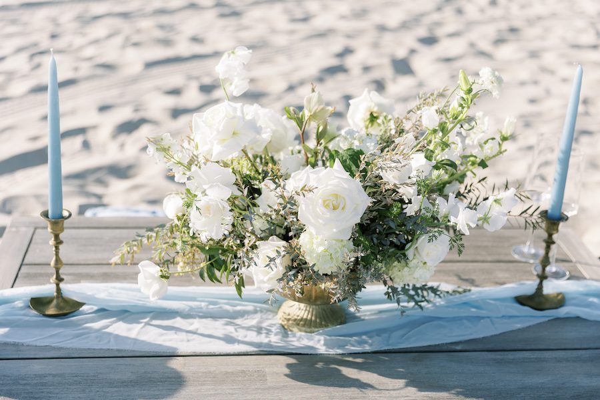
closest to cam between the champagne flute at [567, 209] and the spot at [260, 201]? the spot at [260, 201]
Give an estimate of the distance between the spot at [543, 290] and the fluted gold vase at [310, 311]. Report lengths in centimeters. 38.1 cm
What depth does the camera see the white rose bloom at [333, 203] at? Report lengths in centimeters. 145.0 cm
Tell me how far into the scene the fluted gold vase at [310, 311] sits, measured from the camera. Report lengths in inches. 66.7 in
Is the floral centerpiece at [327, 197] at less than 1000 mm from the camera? no
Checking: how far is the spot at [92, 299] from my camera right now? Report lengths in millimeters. 1718 mm
